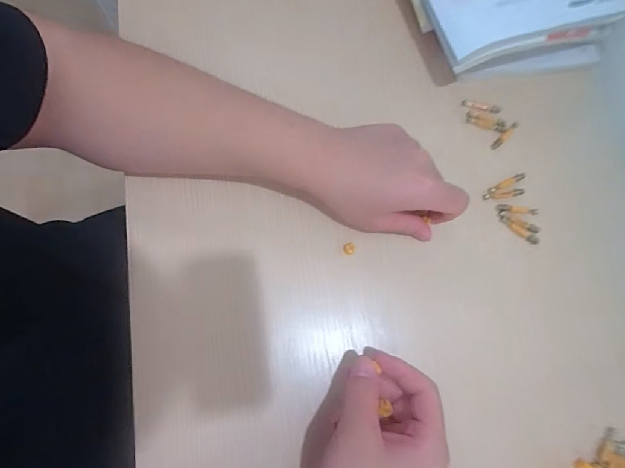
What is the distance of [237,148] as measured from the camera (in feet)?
1.01

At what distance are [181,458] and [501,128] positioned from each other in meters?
0.42

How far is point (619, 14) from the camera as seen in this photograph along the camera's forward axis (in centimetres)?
34.3

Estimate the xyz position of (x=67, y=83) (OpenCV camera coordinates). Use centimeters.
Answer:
(-19.2, -11.8, 28.4)

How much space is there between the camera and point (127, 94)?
29.0cm

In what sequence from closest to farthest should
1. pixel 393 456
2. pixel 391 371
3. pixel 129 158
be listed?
1. pixel 393 456
2. pixel 391 371
3. pixel 129 158

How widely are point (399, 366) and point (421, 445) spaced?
0.185 ft

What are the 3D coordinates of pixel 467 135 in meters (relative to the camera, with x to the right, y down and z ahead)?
(0.159, -0.101, 0.373)

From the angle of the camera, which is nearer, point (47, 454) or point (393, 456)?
point (393, 456)

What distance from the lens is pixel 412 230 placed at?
1.075 ft

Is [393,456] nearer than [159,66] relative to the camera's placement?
Yes

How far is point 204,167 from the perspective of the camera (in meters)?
0.33

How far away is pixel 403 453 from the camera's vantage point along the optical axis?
0.23 m

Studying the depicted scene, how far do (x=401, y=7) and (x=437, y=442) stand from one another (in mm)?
430

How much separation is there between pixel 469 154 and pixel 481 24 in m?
0.12

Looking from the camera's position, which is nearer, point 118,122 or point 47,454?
point 118,122

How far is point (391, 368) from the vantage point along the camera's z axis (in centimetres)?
27.9

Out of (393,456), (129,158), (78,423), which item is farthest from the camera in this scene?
(78,423)

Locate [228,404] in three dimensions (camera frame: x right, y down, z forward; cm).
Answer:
(-7.3, 14.8, 31.6)

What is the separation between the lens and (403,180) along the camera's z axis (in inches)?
11.21

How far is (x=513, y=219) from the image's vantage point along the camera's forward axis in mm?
349

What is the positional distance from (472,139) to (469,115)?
1.04 inches

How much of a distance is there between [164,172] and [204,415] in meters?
0.22
